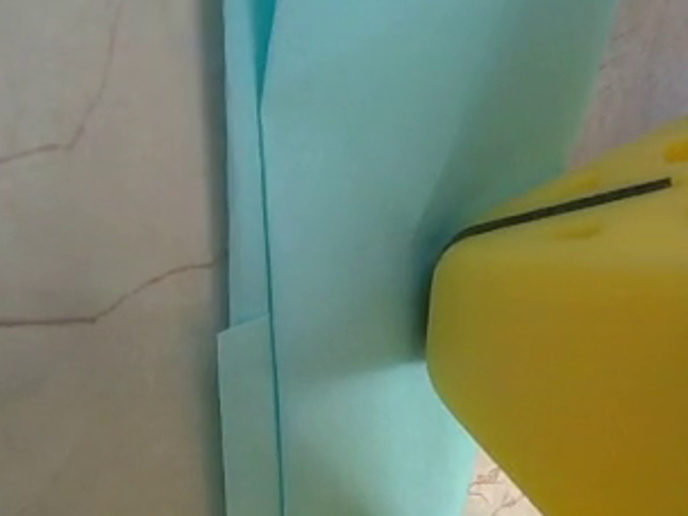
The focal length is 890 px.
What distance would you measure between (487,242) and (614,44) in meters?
0.04

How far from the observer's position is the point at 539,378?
0.07 m

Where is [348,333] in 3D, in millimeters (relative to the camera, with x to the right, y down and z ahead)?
(1, 7, 80)

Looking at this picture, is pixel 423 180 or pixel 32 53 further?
pixel 423 180

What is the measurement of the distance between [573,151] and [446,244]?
0.02m

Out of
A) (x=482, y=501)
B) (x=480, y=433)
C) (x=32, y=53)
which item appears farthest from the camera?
(x=482, y=501)

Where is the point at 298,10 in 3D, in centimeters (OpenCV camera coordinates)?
(-0.3, -1.9, 6.9)

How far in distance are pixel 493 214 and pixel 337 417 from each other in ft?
0.08

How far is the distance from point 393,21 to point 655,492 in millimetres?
43

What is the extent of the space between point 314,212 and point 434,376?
2.0 cm

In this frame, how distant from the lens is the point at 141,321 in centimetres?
6.6

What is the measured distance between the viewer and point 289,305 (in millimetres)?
75

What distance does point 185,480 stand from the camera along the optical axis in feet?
0.23

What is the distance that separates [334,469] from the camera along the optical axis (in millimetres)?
82

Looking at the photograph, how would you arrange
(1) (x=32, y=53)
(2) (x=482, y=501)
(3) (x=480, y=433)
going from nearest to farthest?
1. (1) (x=32, y=53)
2. (3) (x=480, y=433)
3. (2) (x=482, y=501)

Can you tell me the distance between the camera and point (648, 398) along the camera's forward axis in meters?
0.06

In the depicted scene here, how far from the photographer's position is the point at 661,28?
0.11m

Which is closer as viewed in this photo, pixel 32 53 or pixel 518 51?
pixel 32 53

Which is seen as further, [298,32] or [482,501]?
[482,501]

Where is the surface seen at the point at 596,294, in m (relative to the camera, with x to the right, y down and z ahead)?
(0.019, 0.003, 0.064)

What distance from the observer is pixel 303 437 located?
7.9 cm

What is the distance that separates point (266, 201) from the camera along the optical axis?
71 millimetres

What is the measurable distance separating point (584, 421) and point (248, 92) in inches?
1.41
